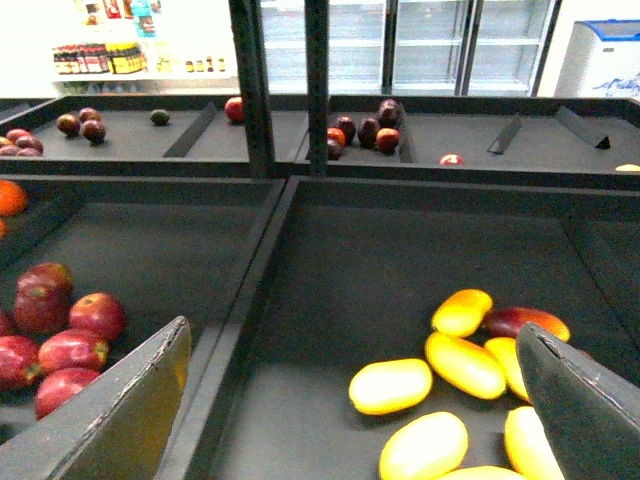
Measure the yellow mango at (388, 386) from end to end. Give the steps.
Physical span ≈ 10.7 cm
Edges: (349, 392), (432, 381)
Span in the image = √((432 - 349)² + (392 - 381)²) = 84 px
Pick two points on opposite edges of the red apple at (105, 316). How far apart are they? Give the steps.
Physical span ≈ 7.9 cm
Edges: (74, 305), (126, 323)
Span in the image = √((126 - 74)² + (323 - 305)²) = 55 px
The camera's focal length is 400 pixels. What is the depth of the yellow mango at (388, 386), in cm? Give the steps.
Distance from the camera = focal length · physical span / span in the image = 400 · 10.7 / 84 = 51.0 cm
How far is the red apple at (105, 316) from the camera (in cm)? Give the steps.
Distance from the camera = focal length · physical span / span in the image = 400 · 7.9 / 55 = 57.5 cm
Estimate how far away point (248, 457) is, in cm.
47.2
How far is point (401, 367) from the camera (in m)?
0.513
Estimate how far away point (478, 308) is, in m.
0.606
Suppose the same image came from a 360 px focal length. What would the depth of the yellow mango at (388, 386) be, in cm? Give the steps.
Distance from the camera = focal length · physical span / span in the image = 360 · 10.7 / 84 = 45.9 cm
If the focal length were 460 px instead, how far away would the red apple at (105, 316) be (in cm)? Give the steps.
Distance from the camera = focal length · physical span / span in the image = 460 · 7.9 / 55 = 66.1 cm
